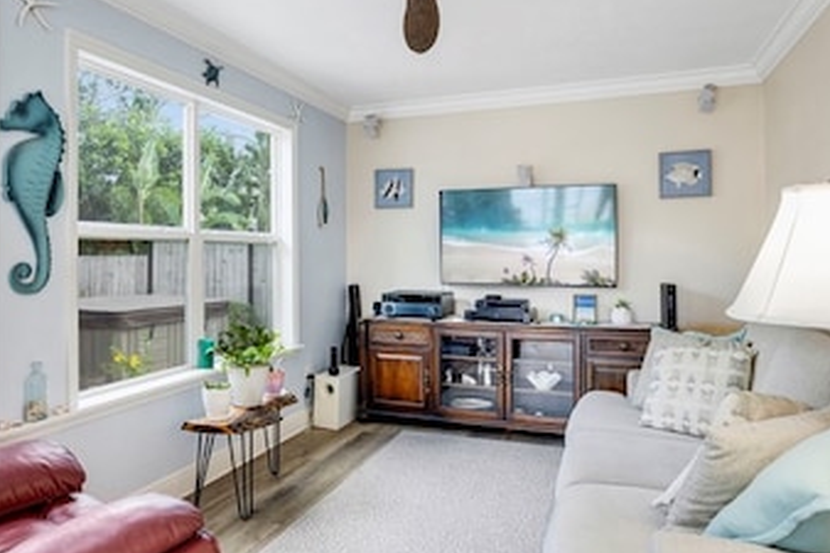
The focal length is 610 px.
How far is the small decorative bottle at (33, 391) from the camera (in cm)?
250.6
